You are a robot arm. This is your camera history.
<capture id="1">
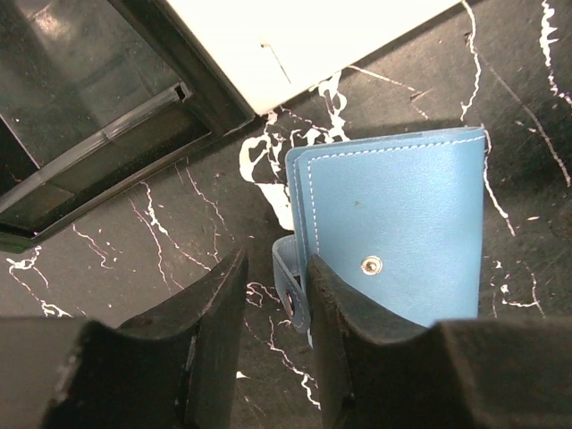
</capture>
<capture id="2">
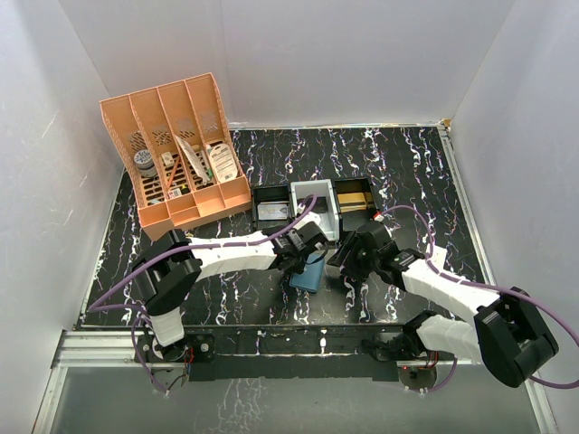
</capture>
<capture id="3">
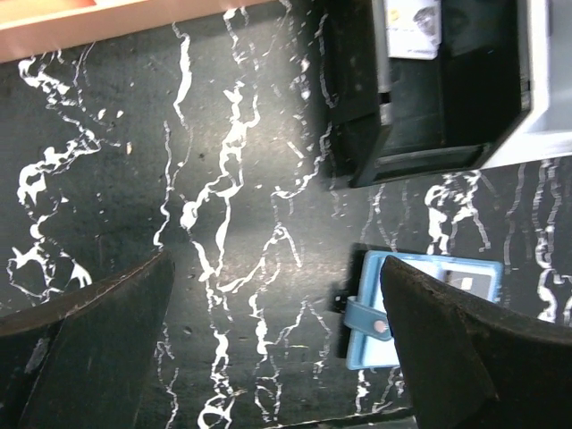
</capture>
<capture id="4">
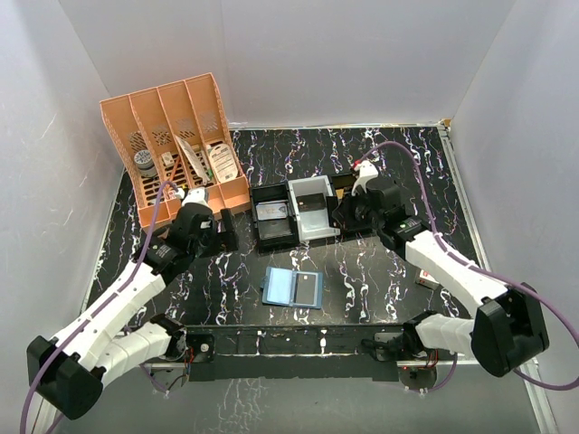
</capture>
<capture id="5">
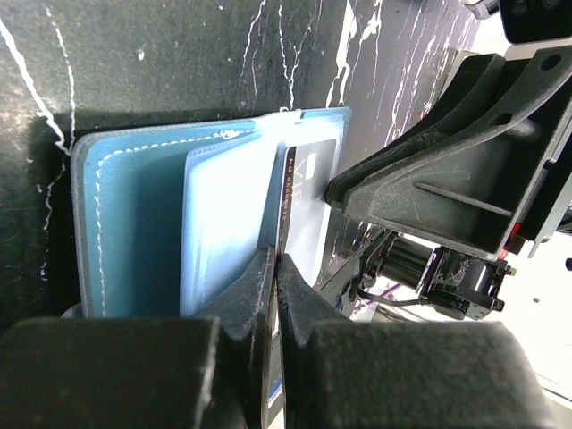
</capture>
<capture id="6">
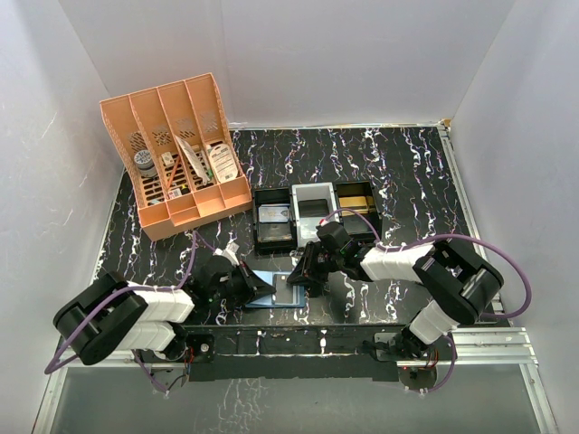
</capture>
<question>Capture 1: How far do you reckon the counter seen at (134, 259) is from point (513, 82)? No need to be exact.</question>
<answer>around 190mm</answer>
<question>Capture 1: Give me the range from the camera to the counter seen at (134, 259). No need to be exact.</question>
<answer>around 181mm</answer>
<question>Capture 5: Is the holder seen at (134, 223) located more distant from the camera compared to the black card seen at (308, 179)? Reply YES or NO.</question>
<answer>NO</answer>
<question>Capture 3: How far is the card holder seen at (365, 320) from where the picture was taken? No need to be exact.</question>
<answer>around 275mm</answer>
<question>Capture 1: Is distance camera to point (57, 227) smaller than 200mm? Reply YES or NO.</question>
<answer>YES</answer>
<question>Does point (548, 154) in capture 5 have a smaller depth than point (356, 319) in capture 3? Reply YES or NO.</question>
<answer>YES</answer>
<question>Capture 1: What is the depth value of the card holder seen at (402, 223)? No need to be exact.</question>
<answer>around 139mm</answer>
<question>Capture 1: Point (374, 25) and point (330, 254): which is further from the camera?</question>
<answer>point (330, 254)</answer>
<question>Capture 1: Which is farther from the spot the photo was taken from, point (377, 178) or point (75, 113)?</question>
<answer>point (75, 113)</answer>
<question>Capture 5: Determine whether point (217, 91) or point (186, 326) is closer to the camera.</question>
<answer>point (186, 326)</answer>
